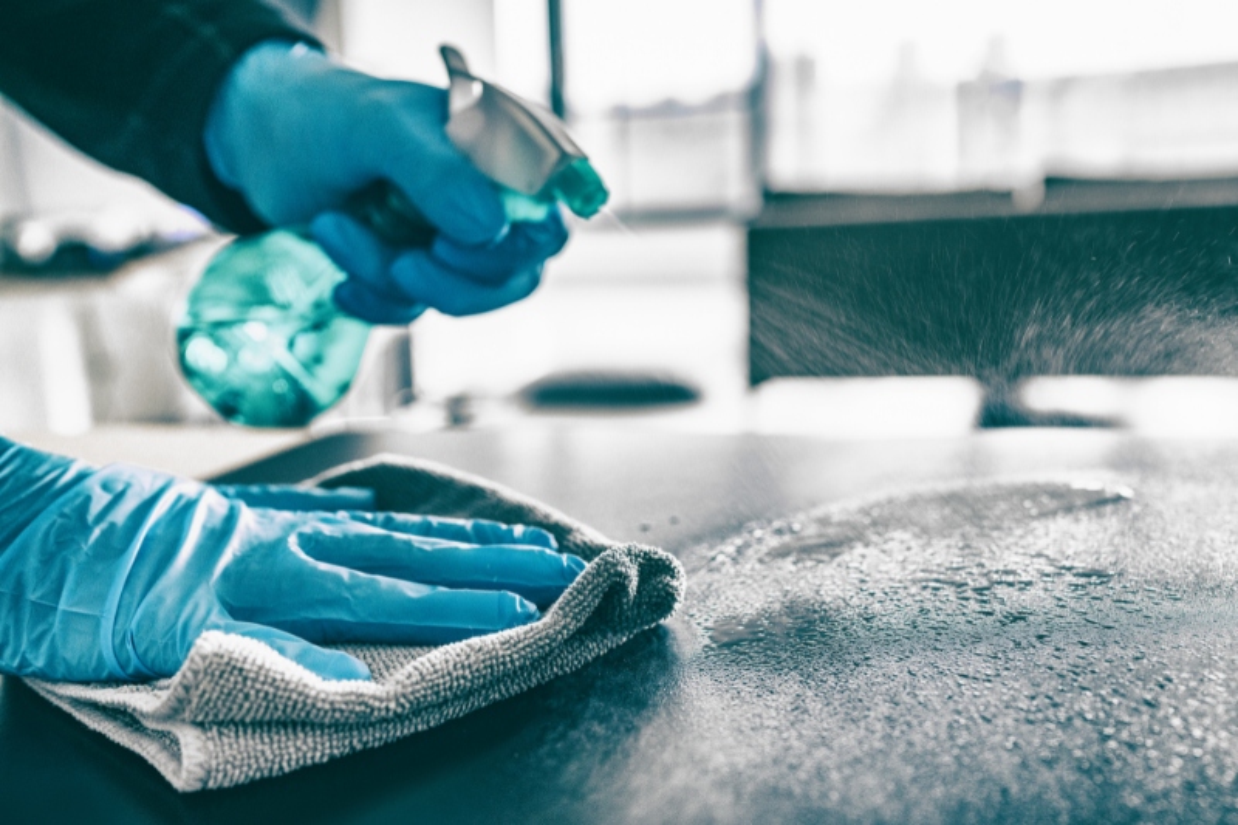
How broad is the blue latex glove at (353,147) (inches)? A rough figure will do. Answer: Around 4 inches, I'd say.
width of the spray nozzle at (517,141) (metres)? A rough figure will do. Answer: I'd put it at 0.04 metres.
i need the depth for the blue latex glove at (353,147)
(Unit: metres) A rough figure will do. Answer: Roughly 0.61 metres.
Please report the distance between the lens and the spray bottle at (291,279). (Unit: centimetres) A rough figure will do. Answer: Looks like 63 centimetres.
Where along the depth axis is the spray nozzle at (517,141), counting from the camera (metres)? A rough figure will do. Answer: The camera is 0.53 metres from the spray nozzle at (517,141).
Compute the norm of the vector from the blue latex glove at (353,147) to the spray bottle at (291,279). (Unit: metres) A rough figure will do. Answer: About 0.07 metres apart.
